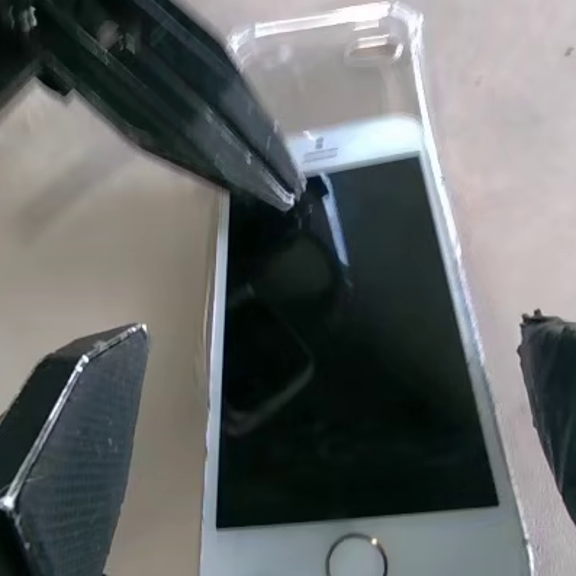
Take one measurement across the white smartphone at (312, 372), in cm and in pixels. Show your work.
Physical span ≈ 5.4 cm
Endpoints: (210, 376), (482, 366)
Span in pixels = √((482 - 210)² + (376 - 366)²) = 272 px
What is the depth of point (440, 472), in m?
0.101
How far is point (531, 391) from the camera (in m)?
0.094
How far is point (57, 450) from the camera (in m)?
0.067
